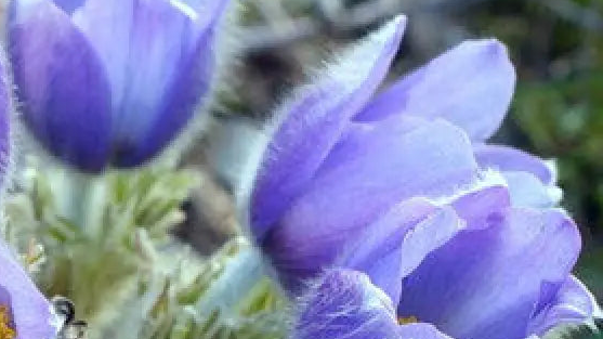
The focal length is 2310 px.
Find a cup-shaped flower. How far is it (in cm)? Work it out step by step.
Location: (396, 167)
Edge pixels: (250, 186), (549, 164)
Size in the image = √((549 − 250)² + (186 − 164)²) = 300 px
Actual size ≈ 4.9 cm
Distance = focal length × actual size / size in the image = 2310 × 4.9 / 300 = 37.7 cm
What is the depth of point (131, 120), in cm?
40.0
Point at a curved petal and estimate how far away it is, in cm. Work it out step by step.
Location: (317, 125)
Edge pixels: (250, 229), (400, 16)
Size in the image = √((400 − 250)² + (229 − 16)²) = 261 px
Actual size ≈ 4.3 cm
Distance = focal length × actual size / size in the image = 2310 × 4.3 / 261 = 38.1 cm
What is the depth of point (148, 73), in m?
0.39
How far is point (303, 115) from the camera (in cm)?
37.9
